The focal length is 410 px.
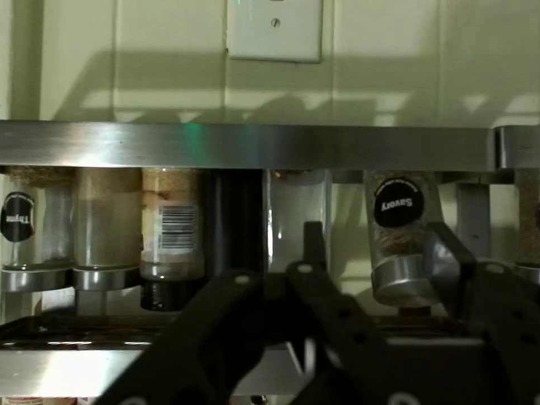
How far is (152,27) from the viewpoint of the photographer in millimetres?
320

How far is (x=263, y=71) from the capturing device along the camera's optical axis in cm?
31.7

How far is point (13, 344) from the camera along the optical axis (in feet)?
0.812

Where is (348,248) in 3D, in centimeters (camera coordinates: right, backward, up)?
(6.0, -30.9, -3.5)

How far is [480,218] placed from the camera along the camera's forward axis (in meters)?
0.304

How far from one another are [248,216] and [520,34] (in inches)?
10.22

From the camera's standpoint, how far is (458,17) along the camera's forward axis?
12.42 inches

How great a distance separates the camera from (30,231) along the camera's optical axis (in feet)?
0.900

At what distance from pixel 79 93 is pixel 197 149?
0.144 m

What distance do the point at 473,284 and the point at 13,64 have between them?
32.6cm

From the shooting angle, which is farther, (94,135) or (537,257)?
(537,257)

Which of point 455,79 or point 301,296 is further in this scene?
point 455,79

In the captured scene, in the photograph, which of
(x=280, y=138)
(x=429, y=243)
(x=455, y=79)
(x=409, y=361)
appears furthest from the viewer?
(x=455, y=79)

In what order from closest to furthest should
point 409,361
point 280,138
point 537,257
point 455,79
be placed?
point 409,361, point 280,138, point 537,257, point 455,79

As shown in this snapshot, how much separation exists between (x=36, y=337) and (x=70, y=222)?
0.249 ft

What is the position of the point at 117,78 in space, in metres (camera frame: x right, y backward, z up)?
(-0.113, -0.319, 0.093)

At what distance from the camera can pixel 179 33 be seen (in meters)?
0.320

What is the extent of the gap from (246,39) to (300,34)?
1.62 inches

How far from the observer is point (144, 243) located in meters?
0.272

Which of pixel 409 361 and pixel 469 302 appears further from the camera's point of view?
pixel 469 302

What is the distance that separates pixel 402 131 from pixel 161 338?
179 millimetres

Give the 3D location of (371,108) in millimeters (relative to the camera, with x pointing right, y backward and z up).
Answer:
(78, -314, 72)

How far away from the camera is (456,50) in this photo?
0.314 m
